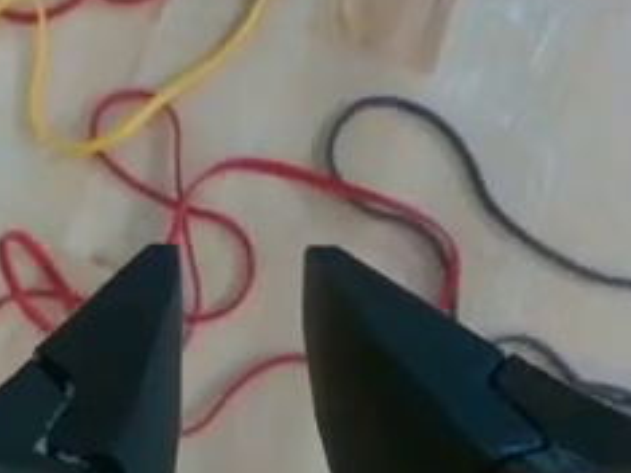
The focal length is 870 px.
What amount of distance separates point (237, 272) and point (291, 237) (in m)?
0.019

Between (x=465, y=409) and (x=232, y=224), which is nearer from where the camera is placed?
(x=465, y=409)

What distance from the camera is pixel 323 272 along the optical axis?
99mm

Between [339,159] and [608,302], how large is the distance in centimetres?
8.7

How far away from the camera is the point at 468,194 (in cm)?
27.2

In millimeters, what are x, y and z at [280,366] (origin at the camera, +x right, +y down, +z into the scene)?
(-10, 35, 248)

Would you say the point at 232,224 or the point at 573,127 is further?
the point at 573,127

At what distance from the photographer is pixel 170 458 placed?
0.297 ft

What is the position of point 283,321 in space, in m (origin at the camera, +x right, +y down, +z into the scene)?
(-0.010, 0.023, 0.252)

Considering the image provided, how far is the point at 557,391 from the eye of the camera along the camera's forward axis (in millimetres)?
74

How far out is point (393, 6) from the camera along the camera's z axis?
0.937 feet

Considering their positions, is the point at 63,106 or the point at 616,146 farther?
the point at 616,146

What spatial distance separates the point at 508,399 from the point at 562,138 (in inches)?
8.82

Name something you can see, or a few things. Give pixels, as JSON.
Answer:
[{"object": "red rubber bands", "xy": [181, 205]}]

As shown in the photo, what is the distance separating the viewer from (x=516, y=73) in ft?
0.940

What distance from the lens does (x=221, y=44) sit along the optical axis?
10.67 inches

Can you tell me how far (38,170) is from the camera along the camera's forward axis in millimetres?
250

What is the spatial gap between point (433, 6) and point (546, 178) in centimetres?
6.5
